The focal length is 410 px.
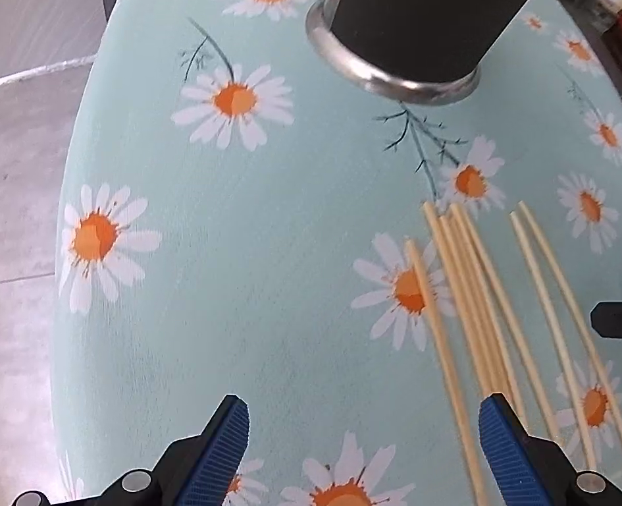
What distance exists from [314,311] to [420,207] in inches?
3.04

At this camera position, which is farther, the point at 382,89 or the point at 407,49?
the point at 382,89

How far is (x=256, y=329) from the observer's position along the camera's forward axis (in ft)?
0.543

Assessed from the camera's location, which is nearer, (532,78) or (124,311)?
(124,311)

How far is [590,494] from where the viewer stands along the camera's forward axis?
0.055 metres

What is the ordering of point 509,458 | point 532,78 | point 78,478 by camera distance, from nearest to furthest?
point 509,458
point 78,478
point 532,78

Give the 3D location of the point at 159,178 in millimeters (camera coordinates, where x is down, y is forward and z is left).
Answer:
(-36, 181, 72)

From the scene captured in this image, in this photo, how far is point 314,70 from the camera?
0.220 metres

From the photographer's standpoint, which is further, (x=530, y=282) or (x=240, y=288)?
(x=530, y=282)

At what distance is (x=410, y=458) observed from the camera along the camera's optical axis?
156mm

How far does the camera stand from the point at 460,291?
0.185 meters

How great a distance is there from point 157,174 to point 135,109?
1.78 inches

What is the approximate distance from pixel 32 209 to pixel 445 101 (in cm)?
123.9

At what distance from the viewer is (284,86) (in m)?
0.211

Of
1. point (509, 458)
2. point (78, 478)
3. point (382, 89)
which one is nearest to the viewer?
point (509, 458)

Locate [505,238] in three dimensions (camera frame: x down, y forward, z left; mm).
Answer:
(-10, 204, -105)

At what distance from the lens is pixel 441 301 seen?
184 millimetres

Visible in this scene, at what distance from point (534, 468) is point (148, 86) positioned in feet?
0.768

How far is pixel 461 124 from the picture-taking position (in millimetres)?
226

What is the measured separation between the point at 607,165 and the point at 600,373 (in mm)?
166

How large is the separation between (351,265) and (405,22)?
12.8 cm

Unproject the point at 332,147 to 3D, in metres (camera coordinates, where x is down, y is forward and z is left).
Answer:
(-0.054, 0.202, -0.010)

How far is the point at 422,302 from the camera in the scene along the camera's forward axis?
18.2 cm
